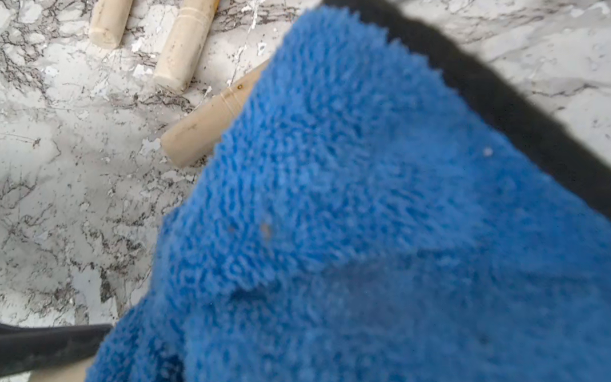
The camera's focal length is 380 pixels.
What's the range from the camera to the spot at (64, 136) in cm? 24.9
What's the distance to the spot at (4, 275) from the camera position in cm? 22.4
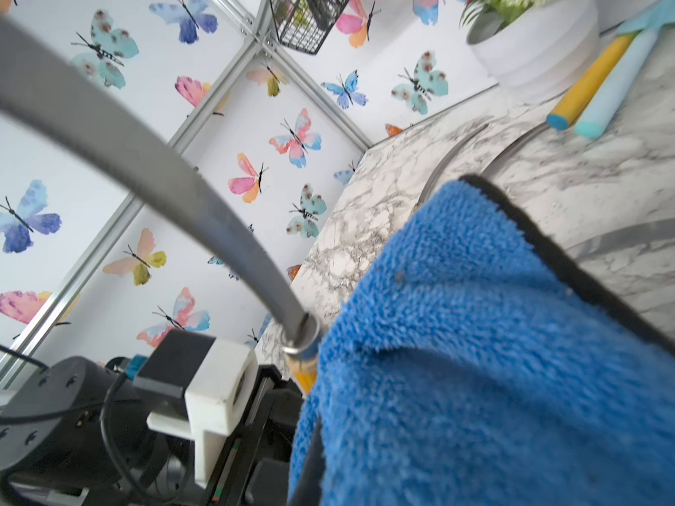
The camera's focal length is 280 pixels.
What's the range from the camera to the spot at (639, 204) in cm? 22.6
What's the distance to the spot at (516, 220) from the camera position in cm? 6.3
